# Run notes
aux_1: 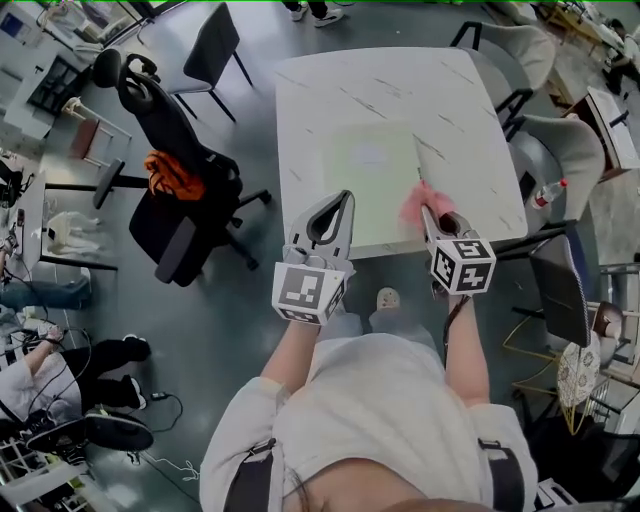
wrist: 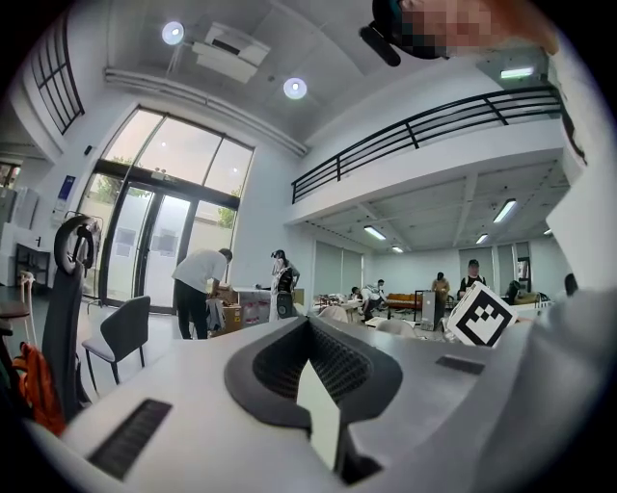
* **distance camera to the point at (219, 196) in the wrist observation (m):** 3.03
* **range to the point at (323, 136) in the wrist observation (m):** 3.72
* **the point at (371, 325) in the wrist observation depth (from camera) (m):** 1.75
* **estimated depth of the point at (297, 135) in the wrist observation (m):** 3.91
